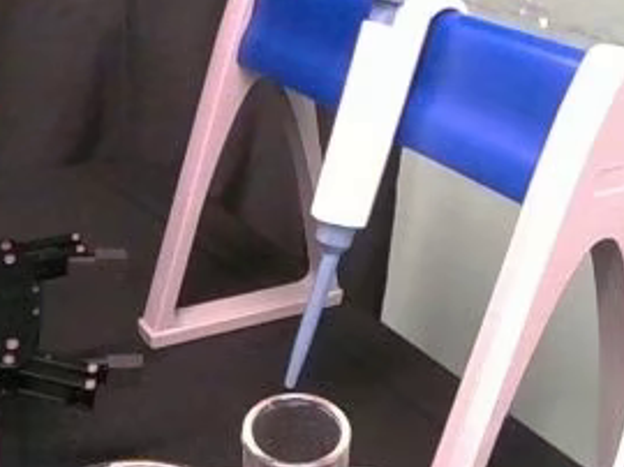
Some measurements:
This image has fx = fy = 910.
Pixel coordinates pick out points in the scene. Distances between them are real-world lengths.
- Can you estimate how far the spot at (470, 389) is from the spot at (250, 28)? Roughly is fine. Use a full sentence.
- The Euclidean distance from the spot at (250, 28) to the spot at (470, 389) measures 28 cm.
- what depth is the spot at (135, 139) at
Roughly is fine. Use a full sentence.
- From where the picture was taken, the spot at (135, 139) is about 97 cm away.
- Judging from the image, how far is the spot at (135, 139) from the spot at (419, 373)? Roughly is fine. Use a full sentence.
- In the real scene, the spot at (135, 139) and the spot at (419, 373) are separated by 46 cm, point to point.
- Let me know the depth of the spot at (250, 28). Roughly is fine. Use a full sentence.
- Looking through the camera, the spot at (250, 28) is about 58 cm away.
